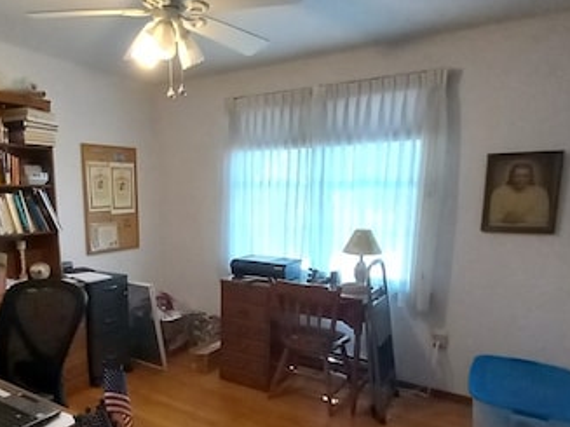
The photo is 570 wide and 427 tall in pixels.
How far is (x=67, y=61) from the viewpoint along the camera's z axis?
3.13 m

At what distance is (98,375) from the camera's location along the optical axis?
9.22ft

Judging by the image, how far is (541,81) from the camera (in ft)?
9.24

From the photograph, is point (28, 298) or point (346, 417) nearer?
point (28, 298)

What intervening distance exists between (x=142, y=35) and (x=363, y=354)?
7.84 feet

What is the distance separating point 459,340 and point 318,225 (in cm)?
121

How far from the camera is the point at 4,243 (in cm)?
265

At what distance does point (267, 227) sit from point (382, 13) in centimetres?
164

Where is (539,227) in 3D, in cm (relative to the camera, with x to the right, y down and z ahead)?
(143, 11, 281)

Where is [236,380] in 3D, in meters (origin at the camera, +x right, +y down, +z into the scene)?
(-0.37, 1.24, 3.04)

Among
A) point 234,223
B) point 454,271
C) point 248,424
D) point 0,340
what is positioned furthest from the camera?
point 234,223

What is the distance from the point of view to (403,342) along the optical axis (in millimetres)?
3151

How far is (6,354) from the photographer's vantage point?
1638 mm

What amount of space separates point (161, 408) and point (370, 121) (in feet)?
7.80

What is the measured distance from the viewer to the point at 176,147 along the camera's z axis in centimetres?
391

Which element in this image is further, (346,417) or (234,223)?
(234,223)

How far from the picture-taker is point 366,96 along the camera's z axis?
3.16 m

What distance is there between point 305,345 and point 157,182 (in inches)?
84.8

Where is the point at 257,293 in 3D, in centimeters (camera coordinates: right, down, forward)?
(-22, 57, 299)

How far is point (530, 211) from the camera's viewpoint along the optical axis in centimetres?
283

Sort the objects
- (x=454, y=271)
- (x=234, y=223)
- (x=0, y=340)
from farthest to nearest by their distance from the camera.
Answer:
(x=234, y=223) → (x=454, y=271) → (x=0, y=340)

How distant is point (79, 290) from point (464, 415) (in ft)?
8.15
